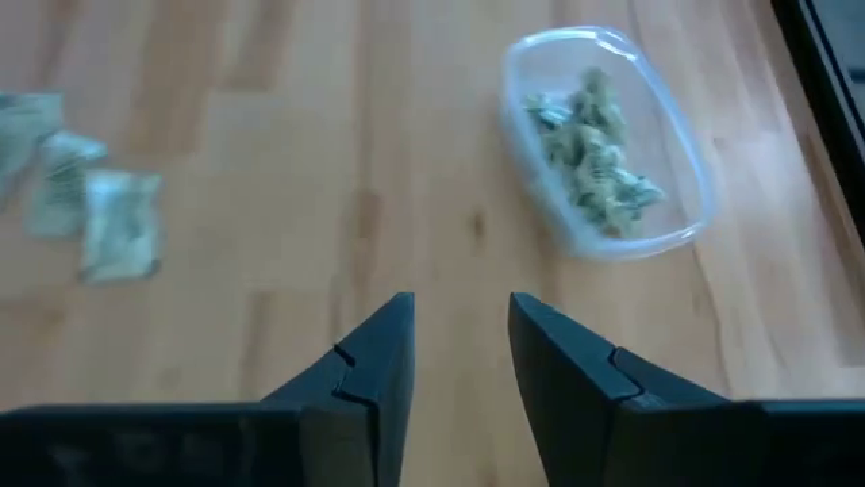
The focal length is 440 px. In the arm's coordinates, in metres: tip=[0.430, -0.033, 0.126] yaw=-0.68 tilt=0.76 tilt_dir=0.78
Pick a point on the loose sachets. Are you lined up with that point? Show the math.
Loose sachets: at (95, 203)
Spot straight below the gripper: (423, 374)
Error right in the picture ~ -0.180 m
Error up in the picture ~ 0.084 m
Picture right, in the arm's axes = (cos(yaw), sin(yaw)) = (cos(-0.68), sin(-0.68)) = (0.778, -0.629)
Picture up, in the arm's axes = (-sin(yaw), cos(yaw)) = (0.629, 0.778)
Move = error right * picture right + error up * picture up = -0.180 * (0.778, -0.629) + 0.084 * (0.629, 0.778) = (-0.087, 0.179) m
New position = tip + move = (0.430, -0.033) + (-0.087, 0.179) = (0.343, 0.146) m
Length of the move = sqrt((-0.087)**2 + 0.179**2) = 0.199 m
Lined up (within 0.02 m)? 0.199 >= 0.02, so no
